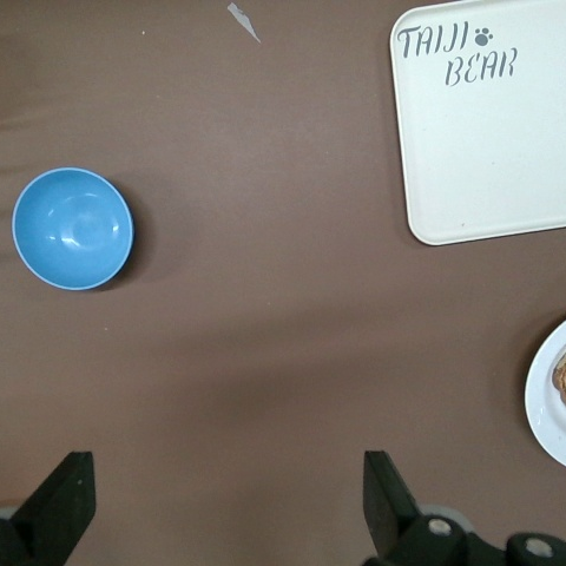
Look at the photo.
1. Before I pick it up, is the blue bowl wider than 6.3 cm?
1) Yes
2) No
1) Yes
